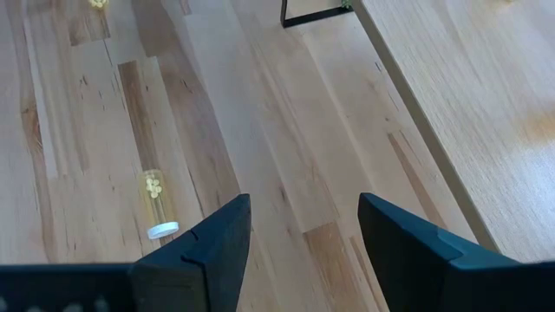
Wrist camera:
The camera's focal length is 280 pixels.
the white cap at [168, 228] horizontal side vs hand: left
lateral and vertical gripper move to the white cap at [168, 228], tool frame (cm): 11.7 left / 9.7 down
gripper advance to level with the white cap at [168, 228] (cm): 12.3
